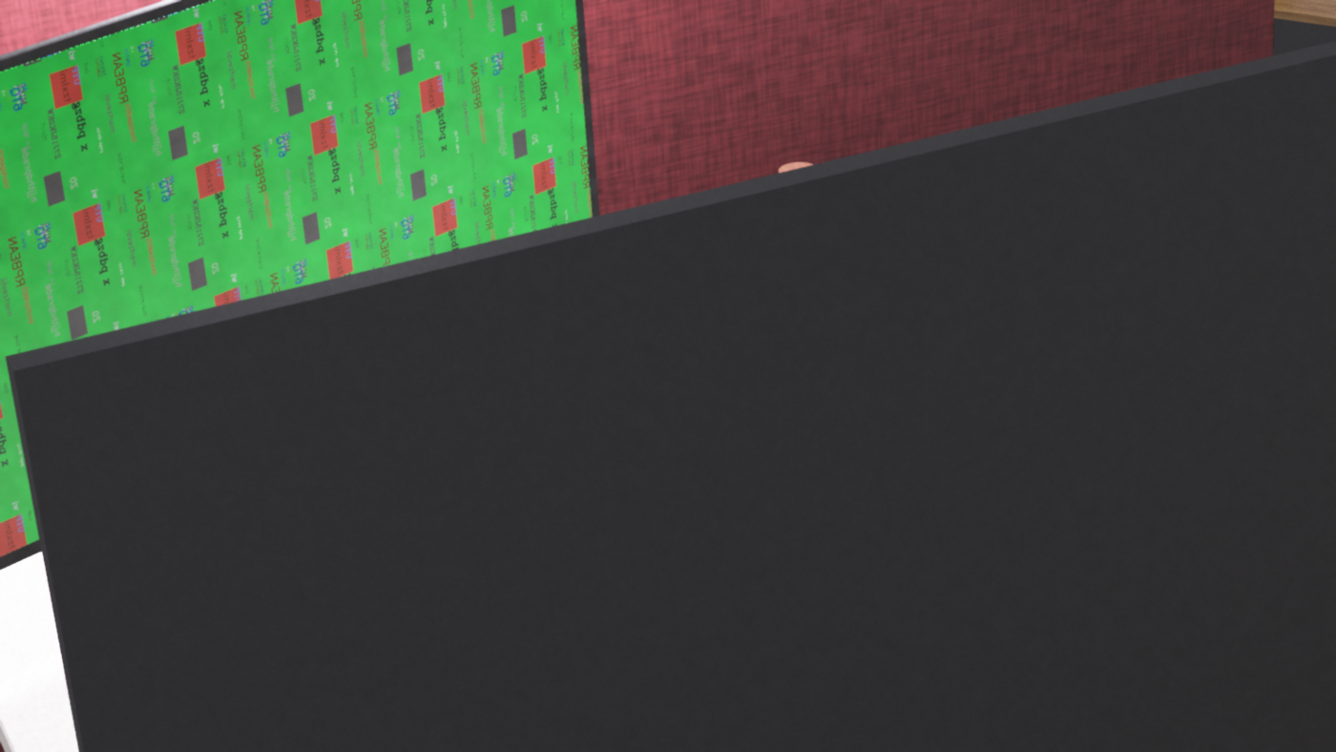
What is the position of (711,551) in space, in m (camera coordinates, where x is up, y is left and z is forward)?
(-0.108, -0.027, 1.774)

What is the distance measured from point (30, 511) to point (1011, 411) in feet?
2.516

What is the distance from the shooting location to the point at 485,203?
2371 mm

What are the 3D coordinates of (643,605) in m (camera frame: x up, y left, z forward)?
(-0.141, 0.015, 1.769)

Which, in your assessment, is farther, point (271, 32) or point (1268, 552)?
point (271, 32)

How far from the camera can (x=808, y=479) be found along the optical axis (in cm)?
178.3

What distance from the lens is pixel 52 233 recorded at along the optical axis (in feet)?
6.842

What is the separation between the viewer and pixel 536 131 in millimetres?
2387

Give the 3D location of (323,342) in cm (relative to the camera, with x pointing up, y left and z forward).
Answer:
(1.9, 19.2, 160.4)

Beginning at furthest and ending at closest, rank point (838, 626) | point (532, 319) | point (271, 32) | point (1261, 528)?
point (271, 32), point (1261, 528), point (838, 626), point (532, 319)

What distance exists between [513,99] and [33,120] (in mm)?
453

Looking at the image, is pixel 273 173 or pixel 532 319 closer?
pixel 532 319

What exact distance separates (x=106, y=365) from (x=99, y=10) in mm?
1079

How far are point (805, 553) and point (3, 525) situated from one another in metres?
0.665

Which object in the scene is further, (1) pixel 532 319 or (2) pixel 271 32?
(2) pixel 271 32

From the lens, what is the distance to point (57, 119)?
81.07 inches

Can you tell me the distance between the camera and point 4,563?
214.5cm

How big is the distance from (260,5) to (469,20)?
0.208 metres

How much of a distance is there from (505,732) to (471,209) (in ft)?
2.291

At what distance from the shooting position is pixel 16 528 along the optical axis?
2142mm

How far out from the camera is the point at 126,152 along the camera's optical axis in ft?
6.918

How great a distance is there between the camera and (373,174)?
89.70 inches

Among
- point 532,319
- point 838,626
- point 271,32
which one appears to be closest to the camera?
point 532,319
